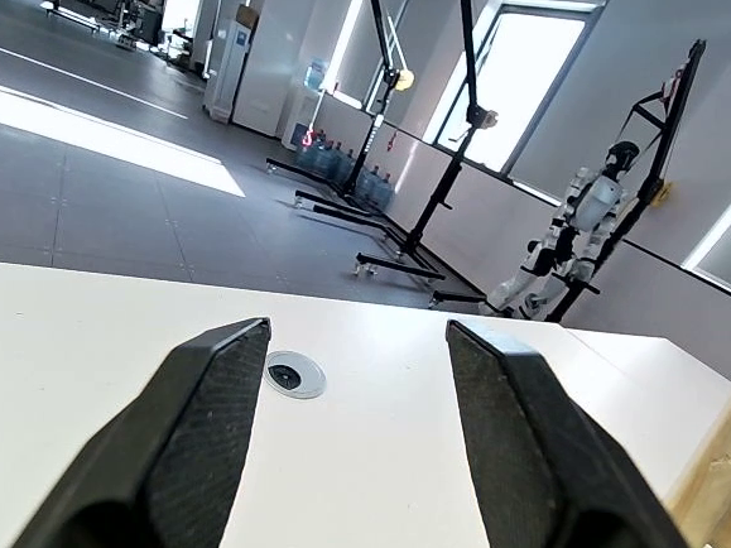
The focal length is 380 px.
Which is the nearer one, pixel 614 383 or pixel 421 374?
pixel 421 374

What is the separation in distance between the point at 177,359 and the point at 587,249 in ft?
7.731

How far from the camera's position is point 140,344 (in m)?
0.291

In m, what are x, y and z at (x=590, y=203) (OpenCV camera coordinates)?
(1.104, -0.341, 1.909)

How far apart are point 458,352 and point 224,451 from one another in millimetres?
57

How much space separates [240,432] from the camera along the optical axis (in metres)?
0.080

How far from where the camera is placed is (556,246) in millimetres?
2013

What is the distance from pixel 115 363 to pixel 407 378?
261 millimetres

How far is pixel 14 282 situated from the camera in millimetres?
292

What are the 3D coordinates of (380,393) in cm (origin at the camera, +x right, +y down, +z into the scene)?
(1.4, 11.5, 36.0)

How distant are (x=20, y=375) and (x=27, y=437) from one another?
4.8cm

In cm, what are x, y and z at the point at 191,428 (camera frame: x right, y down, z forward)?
(-2.8, 2.5, 6.0)

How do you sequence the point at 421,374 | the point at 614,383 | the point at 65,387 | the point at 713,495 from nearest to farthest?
the point at 713,495
the point at 65,387
the point at 421,374
the point at 614,383

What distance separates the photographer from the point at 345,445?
0.941 ft

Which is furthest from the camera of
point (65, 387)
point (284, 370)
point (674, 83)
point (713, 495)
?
point (674, 83)

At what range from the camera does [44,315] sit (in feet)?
0.912

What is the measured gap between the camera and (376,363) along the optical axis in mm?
404

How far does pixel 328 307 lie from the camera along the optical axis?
0.467 m

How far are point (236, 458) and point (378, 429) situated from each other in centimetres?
25.9

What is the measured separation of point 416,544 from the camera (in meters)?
0.237

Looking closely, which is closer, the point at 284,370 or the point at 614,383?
the point at 284,370

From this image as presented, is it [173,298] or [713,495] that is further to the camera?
[173,298]

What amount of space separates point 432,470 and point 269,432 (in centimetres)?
13.5
